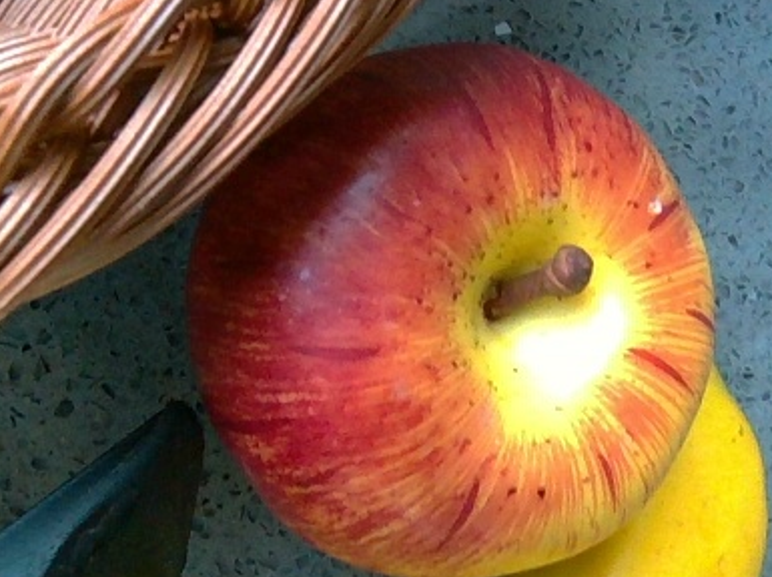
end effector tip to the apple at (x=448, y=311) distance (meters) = 0.02
